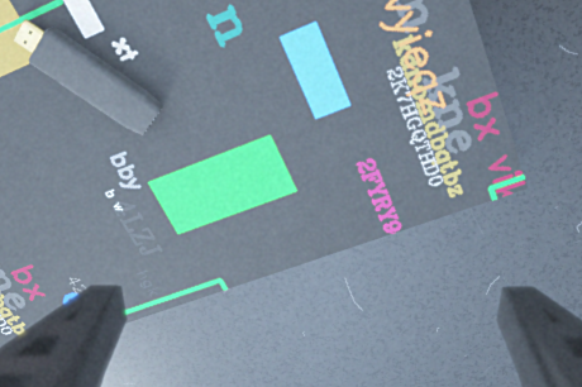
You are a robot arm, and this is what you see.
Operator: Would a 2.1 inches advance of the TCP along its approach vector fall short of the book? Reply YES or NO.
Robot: YES
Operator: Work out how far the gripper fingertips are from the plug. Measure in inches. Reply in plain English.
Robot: Straight-line range from the fingertips to the plug: 4.8 inches.
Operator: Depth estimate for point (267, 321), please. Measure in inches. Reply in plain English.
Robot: Seen from the camera, point (267, 321) lies at a depth of 9.7 inches.
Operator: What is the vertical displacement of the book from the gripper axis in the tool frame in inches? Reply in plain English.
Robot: According to the wrist camera, the book sits relative to the claw's center line at 0.5 inches up.
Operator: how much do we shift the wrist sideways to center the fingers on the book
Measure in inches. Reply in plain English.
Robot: Measured left/right from the fingertips, the book sits 0.8 inches left.
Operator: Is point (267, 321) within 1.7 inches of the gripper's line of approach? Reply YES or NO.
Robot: NO
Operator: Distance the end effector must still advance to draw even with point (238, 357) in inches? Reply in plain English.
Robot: Measured along the approach axis, the fingertips are short of point (238, 357) by 4.4 inches.
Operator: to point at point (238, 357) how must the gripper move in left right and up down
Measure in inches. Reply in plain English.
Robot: Relative to where the gripper currently aims, point (238, 357) lies 1.2 inches left and 4.6 inches down.
